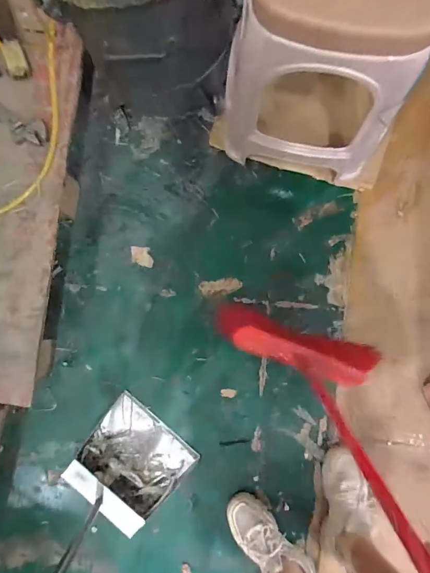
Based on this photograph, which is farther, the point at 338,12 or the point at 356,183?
the point at 356,183

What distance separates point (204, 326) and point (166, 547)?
554 mm

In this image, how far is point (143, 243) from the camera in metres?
0.937

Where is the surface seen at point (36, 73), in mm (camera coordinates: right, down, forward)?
(-405, -483, 828)

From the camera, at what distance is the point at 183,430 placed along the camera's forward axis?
0.892m

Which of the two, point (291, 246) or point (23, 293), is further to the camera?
point (291, 246)

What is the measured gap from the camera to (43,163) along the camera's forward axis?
2.649 ft

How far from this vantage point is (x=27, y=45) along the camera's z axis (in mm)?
825

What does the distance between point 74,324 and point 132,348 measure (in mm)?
162

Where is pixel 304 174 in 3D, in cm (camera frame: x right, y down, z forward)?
(22.7, -28.3, 93.4)

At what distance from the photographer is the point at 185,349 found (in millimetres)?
908

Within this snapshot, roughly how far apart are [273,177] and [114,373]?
648mm

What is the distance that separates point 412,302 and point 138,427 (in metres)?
0.741

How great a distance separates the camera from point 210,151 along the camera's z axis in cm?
94.5

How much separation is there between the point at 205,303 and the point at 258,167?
0.373 meters

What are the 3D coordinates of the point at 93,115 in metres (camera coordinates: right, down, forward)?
(-0.317, -0.445, 0.953)

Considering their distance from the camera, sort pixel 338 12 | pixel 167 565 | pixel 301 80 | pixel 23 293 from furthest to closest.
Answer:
1. pixel 301 80
2. pixel 167 565
3. pixel 23 293
4. pixel 338 12

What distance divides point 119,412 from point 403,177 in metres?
0.911

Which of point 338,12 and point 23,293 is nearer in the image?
point 338,12

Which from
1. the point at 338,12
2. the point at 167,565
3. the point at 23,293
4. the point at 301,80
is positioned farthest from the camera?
the point at 301,80

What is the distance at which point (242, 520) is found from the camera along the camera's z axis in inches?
31.94

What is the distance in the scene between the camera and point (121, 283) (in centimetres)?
92.6

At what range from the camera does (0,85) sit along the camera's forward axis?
32.52 inches
